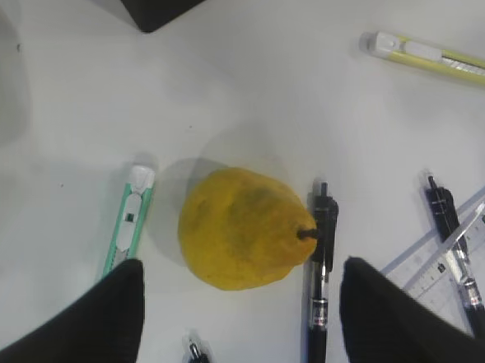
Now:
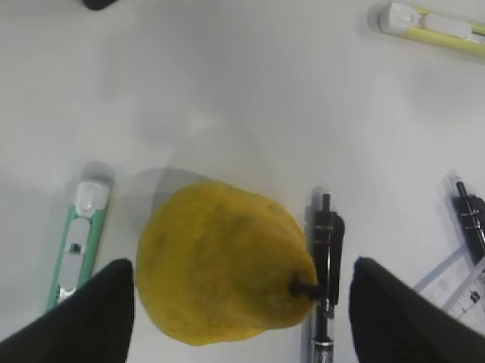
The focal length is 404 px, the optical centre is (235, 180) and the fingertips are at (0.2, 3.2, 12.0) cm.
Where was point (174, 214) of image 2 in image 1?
[211, 188]
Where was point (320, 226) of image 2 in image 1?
[319, 208]
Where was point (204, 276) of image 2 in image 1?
[235, 230]
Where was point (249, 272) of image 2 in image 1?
[268, 225]
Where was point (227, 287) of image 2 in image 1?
[252, 236]
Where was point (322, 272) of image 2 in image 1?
[319, 245]
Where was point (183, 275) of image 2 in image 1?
[218, 231]
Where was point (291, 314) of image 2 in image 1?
[297, 253]
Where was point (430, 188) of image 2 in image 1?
[406, 181]
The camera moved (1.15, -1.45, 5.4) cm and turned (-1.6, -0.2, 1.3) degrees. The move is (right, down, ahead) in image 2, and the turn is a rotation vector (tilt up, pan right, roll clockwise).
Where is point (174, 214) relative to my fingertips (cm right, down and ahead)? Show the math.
Same point in image 1: (211, 188)
Lens distortion: small
Corrected for the turn = (211, 188) rotated by (1.6, 0.2, -1.3) degrees = (212, 177)
Parallax in x = 212 - 174 = 38 px
Pixels from centre = 212 - 235 = -23 px
Depth = (focal length * move right - pixels from centre * move ahead) / parallax = (404 * 1.15 - (-23) * 5.4) / 38 = (464.6 - (-124.2)) / 38 = 588.8 / 38 = 15.5 cm
Right of the camera = (x - centre x) * depth / focal length = (174 - 235) * 15.5 / 404 = -2.3 cm
Down from the camera = (y - centre y) * depth / focal length = (214 - 180) * 15.5 / 404 = 1.3 cm
From the fingertips = (right, down, depth) - fingertips = (-2.3, 1.3, 15.5) - (0.2, 3.2, 12.0) = (-2.5, -1.9, 3.5) cm
Would the fingertips close on that exact spot? no
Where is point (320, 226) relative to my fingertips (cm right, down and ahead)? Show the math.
Same point in image 1: (319, 208)
Lens distortion: small
Corrected for the turn = (319, 208) rotated by (1.6, 0.2, -1.3) degrees = (321, 195)
Parallax in y = 195 - 226 = -31 px
Pixels from centre = 195 - 180 = 15 px
Depth = (focal length * move down - pixels from centre * move ahead) / parallax = (404 * (-1.45) - 15 * 5.4) / (-31) = (-585.8 - 81) / (-31) = -666.8 / (-31) = 21.5 cm
Right of the camera = (x - centre x) * depth / focal length = (320 - 235) * 21.5 / 404 = 4.5 cm
Down from the camera = (y - centre y) * depth / focal length = (226 - 180) * 21.5 / 404 = 2.4 cm
From the fingertips = (right, down, depth) - fingertips = (4.5, 2.4, 21.5) - (0.2, 3.2, 12.0) = (4.3, -0.8, 9.5) cm
Would the fingertips close on that exact spot? no
